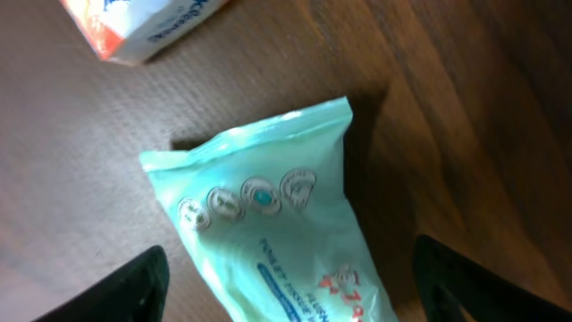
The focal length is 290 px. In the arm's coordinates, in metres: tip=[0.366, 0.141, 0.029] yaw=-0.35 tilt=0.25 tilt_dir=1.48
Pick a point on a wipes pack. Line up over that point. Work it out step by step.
Wipes pack: pixel (248, 190)
Going straight down, the gripper lands at: (284, 252)
Offset right in the picture ~ -0.013 m
Offset up in the picture ~ 0.022 m
Picture right, in the arm's axes = (cos(yaw), sin(yaw)) = (cos(-0.35), sin(-0.35)) = (0.939, -0.343)
Picture up, in the arm's axes = (-sin(yaw), cos(yaw)) = (0.343, 0.939)
Move = offset right * picture right + offset up * picture up = -0.013 * (0.939, -0.343) + 0.022 * (0.343, 0.939) = (-0.005, 0.025) m
Target = tip + move = (0.366, 0.141) + (-0.005, 0.025) = (0.361, 0.166) m
Distance to move = sqrt((-0.005)**2 + 0.025**2) = 0.025 m
Already lined up (within 0.02 m)? 0.025 >= 0.02, so no
